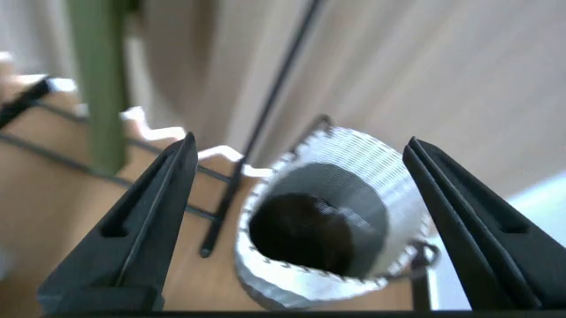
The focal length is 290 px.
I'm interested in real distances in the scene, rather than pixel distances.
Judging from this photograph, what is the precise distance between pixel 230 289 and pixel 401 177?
23.98 inches

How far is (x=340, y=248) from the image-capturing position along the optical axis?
997 mm

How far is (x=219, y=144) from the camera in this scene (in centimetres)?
116.3

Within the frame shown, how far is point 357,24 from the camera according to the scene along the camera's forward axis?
0.697 m

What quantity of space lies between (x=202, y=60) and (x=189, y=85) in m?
0.120

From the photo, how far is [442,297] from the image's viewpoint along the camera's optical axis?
101.7cm

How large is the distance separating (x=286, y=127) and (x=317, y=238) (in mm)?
411

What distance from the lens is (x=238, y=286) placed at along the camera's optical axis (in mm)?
893

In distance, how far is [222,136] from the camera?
112.8 cm

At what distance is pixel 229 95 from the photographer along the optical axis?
96.8 cm

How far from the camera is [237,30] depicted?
77.8 cm

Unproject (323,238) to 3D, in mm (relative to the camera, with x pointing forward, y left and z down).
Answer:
(1036, -150, 275)

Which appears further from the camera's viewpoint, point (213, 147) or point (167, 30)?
point (213, 147)

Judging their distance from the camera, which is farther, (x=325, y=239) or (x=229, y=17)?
(x=325, y=239)

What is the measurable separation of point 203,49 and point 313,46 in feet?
1.033

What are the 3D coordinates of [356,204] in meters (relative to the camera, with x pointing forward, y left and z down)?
(0.976, -0.255, 0.145)

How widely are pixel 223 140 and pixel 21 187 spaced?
25.10 inches

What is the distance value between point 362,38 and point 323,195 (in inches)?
20.61

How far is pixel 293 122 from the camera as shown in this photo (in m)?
0.981

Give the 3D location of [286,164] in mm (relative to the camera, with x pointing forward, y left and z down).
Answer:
(638, -10, 7)
